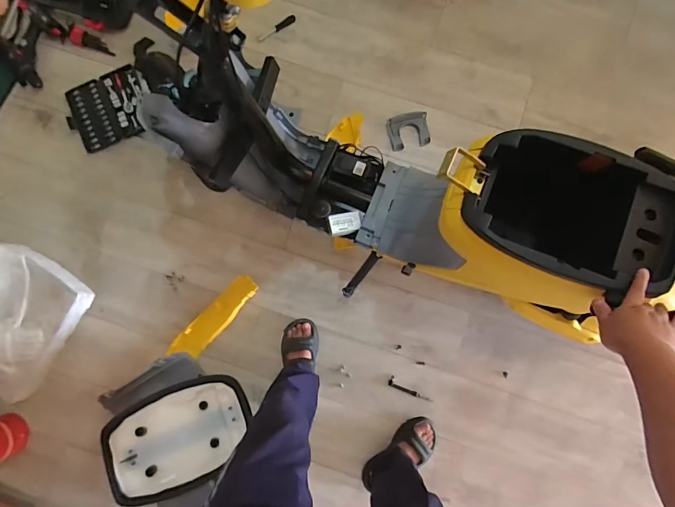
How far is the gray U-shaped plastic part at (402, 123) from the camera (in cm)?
128.0
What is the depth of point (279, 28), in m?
1.297
